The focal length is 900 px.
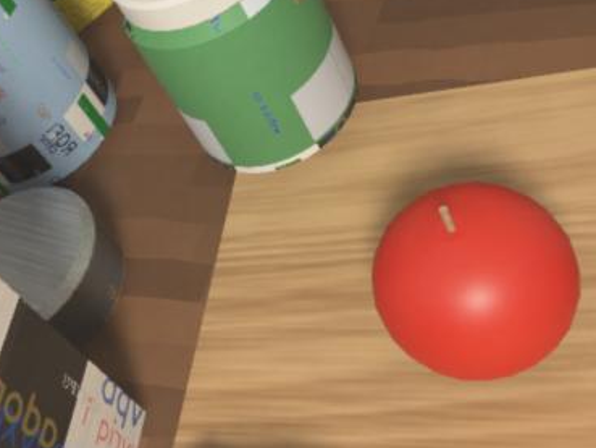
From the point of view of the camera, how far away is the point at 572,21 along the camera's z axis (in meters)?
0.398

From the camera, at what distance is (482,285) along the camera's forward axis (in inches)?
10.78

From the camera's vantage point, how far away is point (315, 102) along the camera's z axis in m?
0.380

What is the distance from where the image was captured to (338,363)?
0.339 metres

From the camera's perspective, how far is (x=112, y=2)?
1.757ft
